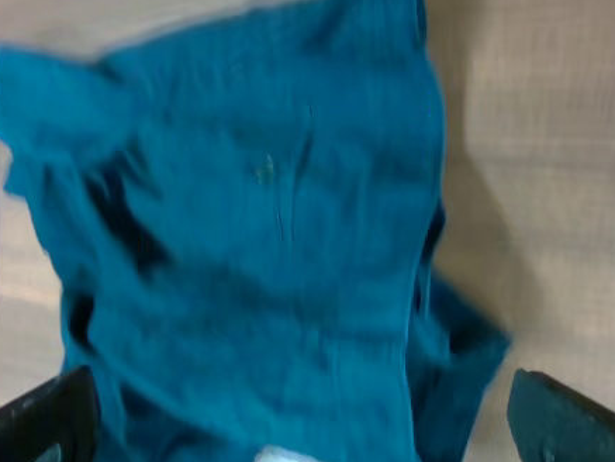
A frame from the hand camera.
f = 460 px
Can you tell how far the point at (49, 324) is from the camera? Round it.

Depth: 48 cm.

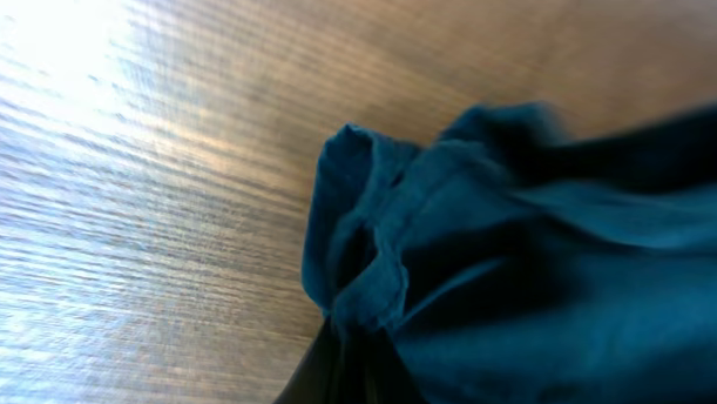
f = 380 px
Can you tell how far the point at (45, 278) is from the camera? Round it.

Depth: 9 cm.

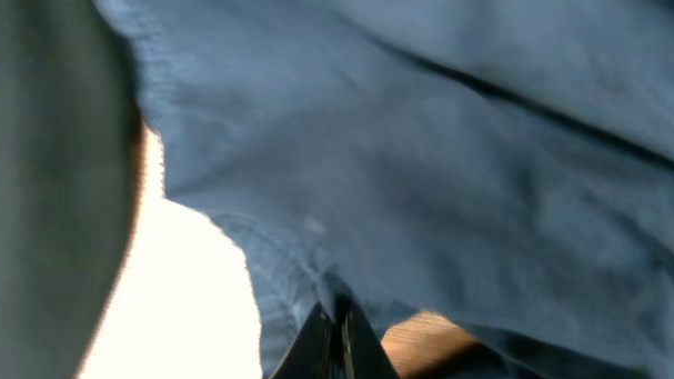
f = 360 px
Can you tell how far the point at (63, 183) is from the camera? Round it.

Depth: 12 cm.

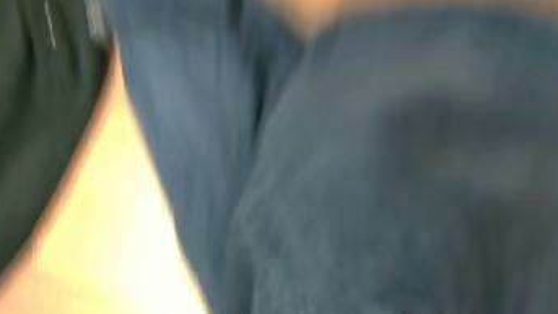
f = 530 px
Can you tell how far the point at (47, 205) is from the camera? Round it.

Depth: 44 cm.

